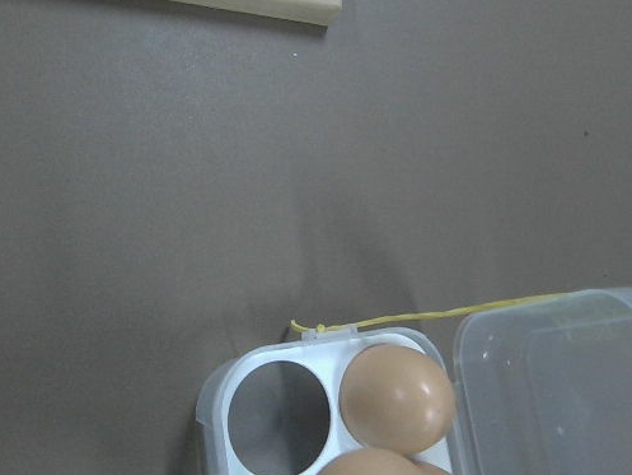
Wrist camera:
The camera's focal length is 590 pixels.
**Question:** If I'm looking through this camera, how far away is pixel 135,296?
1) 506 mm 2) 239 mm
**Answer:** 2) 239 mm

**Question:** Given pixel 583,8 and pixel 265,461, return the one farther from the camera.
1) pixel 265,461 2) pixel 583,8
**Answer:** 2) pixel 583,8

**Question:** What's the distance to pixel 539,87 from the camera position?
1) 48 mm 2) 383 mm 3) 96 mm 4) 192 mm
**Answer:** 2) 383 mm

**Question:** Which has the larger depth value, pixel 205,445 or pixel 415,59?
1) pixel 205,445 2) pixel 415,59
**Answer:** 2) pixel 415,59

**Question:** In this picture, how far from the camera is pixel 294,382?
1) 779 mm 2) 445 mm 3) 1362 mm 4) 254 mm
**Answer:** 4) 254 mm

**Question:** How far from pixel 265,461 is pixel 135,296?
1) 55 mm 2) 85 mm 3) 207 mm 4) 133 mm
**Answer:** 2) 85 mm

